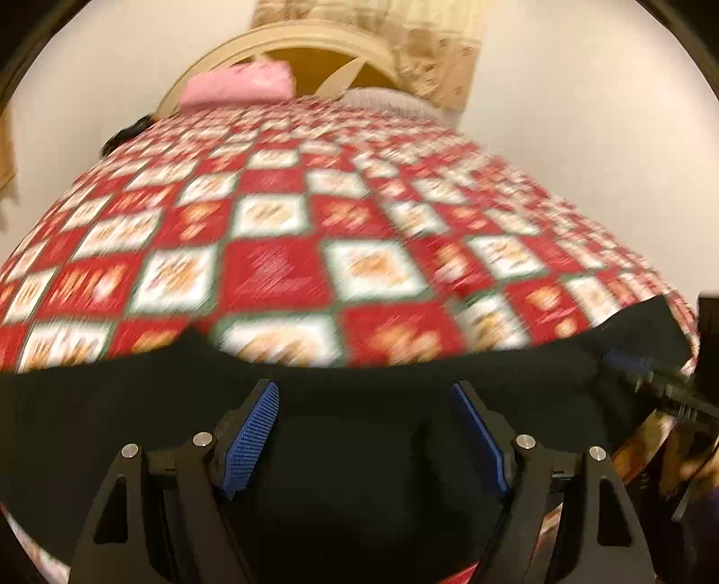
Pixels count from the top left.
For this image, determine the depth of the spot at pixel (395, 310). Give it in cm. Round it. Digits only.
22
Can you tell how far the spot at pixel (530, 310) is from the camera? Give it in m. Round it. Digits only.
0.23
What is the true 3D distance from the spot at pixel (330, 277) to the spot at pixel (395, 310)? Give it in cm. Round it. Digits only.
6
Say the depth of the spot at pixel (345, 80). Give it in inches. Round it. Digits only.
49
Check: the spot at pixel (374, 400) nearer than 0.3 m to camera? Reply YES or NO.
YES
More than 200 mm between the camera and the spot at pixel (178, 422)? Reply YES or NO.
NO
